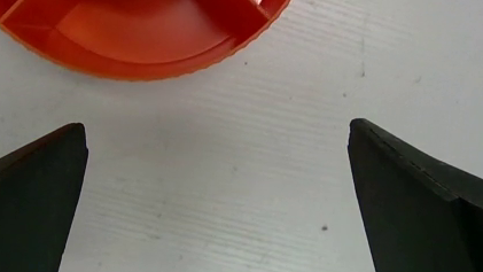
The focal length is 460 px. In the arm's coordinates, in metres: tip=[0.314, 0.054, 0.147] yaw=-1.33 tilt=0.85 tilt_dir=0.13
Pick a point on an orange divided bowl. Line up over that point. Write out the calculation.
Orange divided bowl: at (157, 12)
Spot straight below the gripper: (198, 99)
Gap right in the picture ≈ -0.023 m
Gap up in the picture ≈ 0.049 m
Picture right, in the arm's axes = (cos(yaw), sin(yaw)) = (cos(-1.33), sin(-1.33)) = (0.238, -0.971)
Picture up, in the arm's axes = (-sin(yaw), cos(yaw)) = (0.971, 0.238)
Move = gap right × picture right + gap up × picture up = -0.023 × (0.238, -0.971) + 0.049 × (0.971, 0.238) = (0.042, 0.034) m
Goal = tip + move = (0.314, 0.054) + (0.042, 0.034) = (0.356, 0.088) m
Distance to move = √(0.042² + 0.034²) = 0.054 m
Lined up before moving (within 0.02 m)? 0.054 ≥ 0.02, so no
